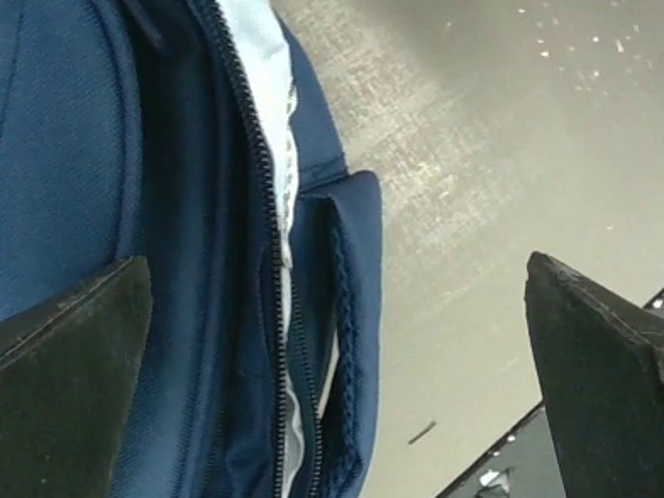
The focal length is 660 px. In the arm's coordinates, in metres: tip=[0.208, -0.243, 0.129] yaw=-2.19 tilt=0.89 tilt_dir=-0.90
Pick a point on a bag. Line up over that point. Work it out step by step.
Bag: pixel (56, 116)
Going straight down, the gripper lands at: (243, 230)
Offset right in the picture ~ -0.060 m
Offset up in the picture ~ 0.036 m
Picture right, in the arm's axes = (cos(yaw), sin(yaw)) = (cos(-2.19), sin(-2.19)) = (-0.580, -0.814)
Picture up, in the arm's axes = (-sin(yaw), cos(yaw)) = (0.814, -0.580)
Move = offset right * picture right + offset up * picture up = -0.060 * (-0.580, -0.814) + 0.036 * (0.814, -0.580) = (0.064, 0.028) m
Goal = tip + move = (0.208, -0.243) + (0.064, 0.028) = (0.272, -0.215) m
Length of the move = sqrt(0.064**2 + 0.028**2) = 0.070 m
Lined up already (within 0.02 m)? 0.070 >= 0.02, so no
